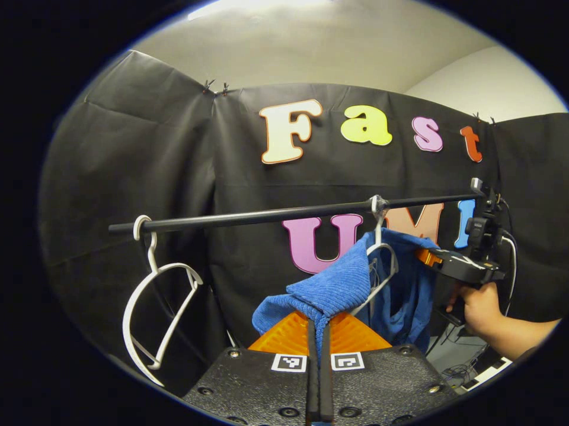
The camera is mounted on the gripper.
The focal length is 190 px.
Q1. What's the straight distance from the point at (183, 262) over to the black rail at (269, 216), in cm?
A1. 47.4 cm

Q2. Need depth of the black rail at (269, 216) from the camera. [cm]
A2. 25.3 cm

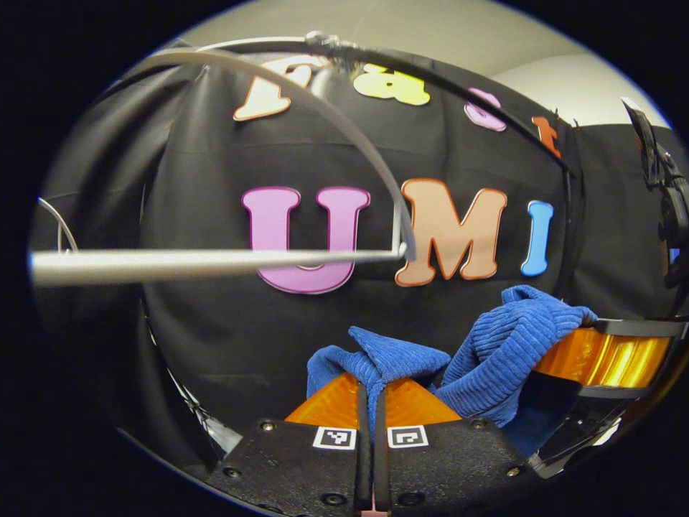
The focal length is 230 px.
Q3. What's the straight distance from the point at (360, 222) over to the point at (339, 297), in cm?
A3. 22.0 cm

Q4. Need depth of the point at (397, 123) from the camera. [cm]
A4. 49.9 cm

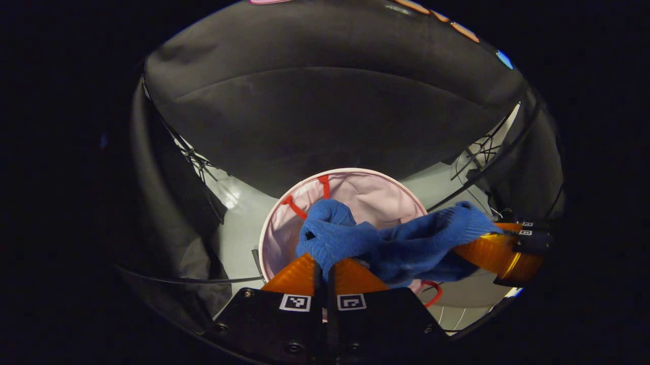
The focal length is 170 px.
Q5. What's the straight distance from the point at (384, 293) over to the point at (253, 144), in cm?
A5. 54.9 cm

Q6. Need depth of the point at (196, 173) from the camera. [cm]
A6. 53.7 cm

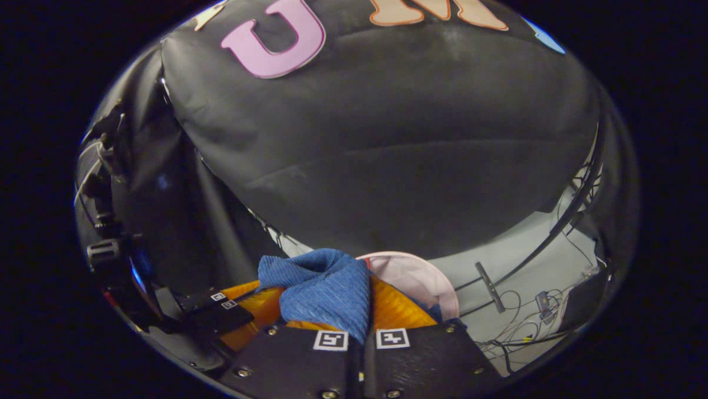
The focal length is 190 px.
Q7. What's the straight distance from the point at (293, 67) over to the point at (345, 214), in cm?
A7. 52.4 cm

Q8. Need depth of the point at (212, 238) from the camera. [cm]
A8. 59.1 cm

